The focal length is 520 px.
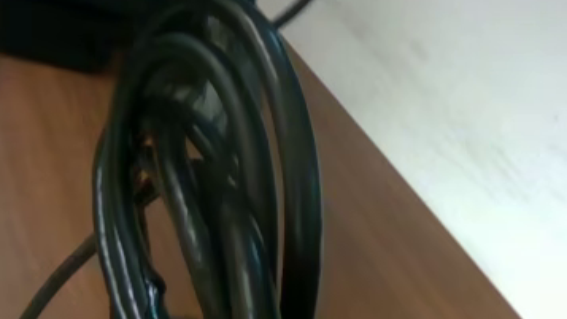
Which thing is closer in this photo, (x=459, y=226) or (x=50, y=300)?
(x=50, y=300)

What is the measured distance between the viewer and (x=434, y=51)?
0.708 m

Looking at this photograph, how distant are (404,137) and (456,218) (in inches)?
5.61

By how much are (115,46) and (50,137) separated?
1.774ft

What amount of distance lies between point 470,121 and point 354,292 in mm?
270

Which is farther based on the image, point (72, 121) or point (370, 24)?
point (370, 24)

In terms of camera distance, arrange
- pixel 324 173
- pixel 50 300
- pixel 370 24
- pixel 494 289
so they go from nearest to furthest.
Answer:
pixel 50 300 → pixel 494 289 → pixel 324 173 → pixel 370 24

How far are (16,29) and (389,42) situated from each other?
0.674m

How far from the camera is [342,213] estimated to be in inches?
27.46

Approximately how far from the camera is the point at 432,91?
0.720 meters

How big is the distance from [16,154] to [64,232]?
13.1 cm

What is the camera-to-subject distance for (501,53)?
2.054 ft

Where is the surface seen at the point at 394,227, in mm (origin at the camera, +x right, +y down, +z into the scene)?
(153, 94, 707)

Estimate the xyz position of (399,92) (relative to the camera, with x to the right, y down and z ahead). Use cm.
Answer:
(17.2, -9.8, 77.1)

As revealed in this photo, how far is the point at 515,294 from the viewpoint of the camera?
0.656 metres

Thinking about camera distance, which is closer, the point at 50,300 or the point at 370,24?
the point at 50,300

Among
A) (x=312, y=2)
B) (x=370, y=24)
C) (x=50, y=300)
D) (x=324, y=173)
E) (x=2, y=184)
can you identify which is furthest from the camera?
(x=312, y=2)

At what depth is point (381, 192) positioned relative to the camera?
0.752 metres

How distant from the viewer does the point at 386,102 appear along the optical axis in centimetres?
79.6

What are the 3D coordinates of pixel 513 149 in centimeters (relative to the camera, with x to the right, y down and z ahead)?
(28.1, -1.1, 62.9)

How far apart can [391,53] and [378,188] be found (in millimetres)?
201

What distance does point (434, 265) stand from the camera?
67.5 cm

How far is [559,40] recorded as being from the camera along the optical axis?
564 mm
